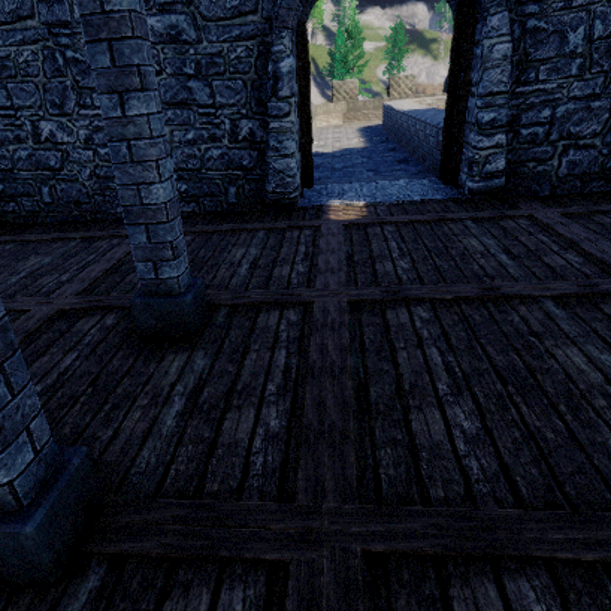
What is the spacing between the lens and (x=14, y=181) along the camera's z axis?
8845 millimetres

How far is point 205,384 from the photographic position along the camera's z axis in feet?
11.3

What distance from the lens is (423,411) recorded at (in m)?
3.06

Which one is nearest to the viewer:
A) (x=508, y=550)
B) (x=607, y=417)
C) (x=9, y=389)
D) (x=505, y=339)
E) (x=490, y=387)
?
(x=9, y=389)

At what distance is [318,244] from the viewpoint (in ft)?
21.9

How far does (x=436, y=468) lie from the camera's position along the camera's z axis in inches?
101

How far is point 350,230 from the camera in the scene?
23.8 ft

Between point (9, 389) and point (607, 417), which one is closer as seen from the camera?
point (9, 389)

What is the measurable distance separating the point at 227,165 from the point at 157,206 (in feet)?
16.6

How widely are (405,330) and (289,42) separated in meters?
5.63

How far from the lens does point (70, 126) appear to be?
8443mm

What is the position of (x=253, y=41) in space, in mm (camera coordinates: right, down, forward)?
(-844, -3990, 7892)

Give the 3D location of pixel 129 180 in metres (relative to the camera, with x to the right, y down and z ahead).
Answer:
(-1.36, -0.94, 3.72)

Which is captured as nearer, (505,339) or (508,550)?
(508,550)

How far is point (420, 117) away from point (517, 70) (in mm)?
4867

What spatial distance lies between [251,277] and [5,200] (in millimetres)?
6314

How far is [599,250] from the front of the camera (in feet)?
18.7

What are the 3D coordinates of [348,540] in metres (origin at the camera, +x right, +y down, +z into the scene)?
(0.20, 1.08, 2.10)

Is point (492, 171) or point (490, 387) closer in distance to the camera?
point (490, 387)

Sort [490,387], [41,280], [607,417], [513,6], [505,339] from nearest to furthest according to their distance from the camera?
[607,417], [490,387], [505,339], [41,280], [513,6]

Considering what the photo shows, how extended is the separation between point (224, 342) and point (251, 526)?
2082 millimetres

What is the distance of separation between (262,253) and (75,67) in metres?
4.79

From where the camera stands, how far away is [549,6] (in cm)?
762
